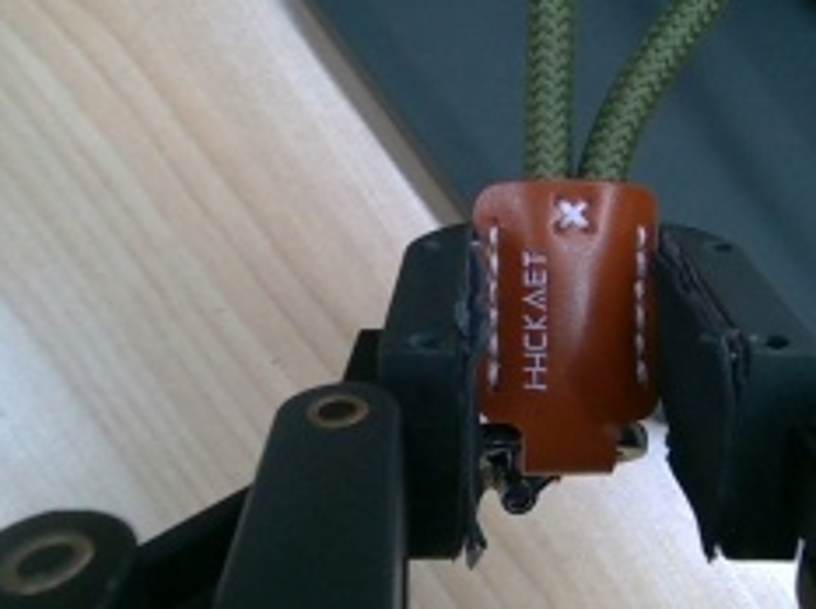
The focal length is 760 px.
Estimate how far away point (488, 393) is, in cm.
9.6
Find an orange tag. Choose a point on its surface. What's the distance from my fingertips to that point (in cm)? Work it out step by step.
Where the fingertips would meet: pixel (562, 302), depth ≈ 11.2 cm
Orange tag: pixel (569, 232), depth ≈ 9.7 cm
Forward = object depth - fingertip depth = 9.7 - 11.2 = -1.5 cm
Right of the fingertips ≈ 0.0 cm
Down from the fingertips ≈ -1.0 cm
Total distance = √(forward² + right² + down²) = √((-1.5)² + 0.0² + (-1.0)²) = 1.8 cm
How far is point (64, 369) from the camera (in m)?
0.23
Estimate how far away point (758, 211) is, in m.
0.26
